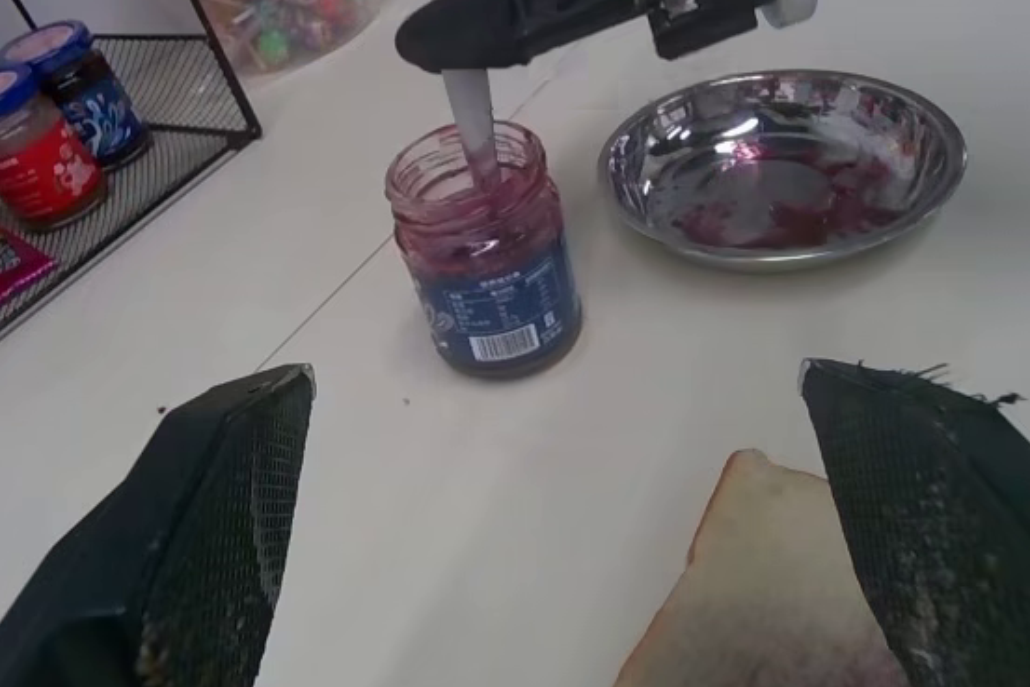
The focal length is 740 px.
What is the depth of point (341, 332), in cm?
32.6
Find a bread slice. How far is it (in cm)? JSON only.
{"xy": [762, 663], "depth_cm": 17.8}
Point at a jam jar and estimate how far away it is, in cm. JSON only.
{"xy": [485, 248], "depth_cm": 24.9}
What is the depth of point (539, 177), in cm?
25.3
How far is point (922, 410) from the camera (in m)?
0.076
